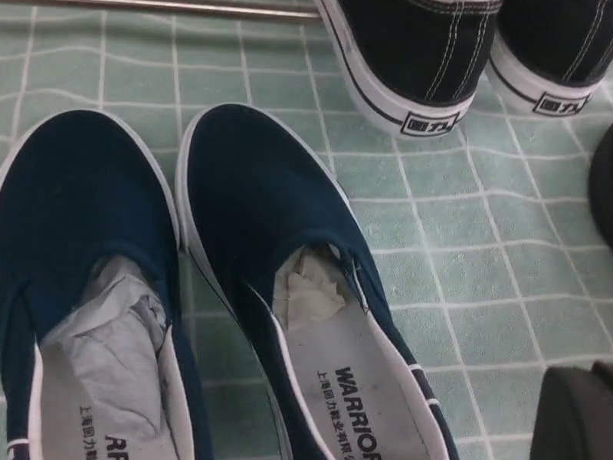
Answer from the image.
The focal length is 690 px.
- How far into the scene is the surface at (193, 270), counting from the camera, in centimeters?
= 38.7
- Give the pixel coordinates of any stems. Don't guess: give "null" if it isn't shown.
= null
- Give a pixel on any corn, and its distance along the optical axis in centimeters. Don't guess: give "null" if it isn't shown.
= null
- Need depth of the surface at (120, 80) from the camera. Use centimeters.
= 47.1
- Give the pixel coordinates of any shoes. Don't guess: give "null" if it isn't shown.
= (260, 196)
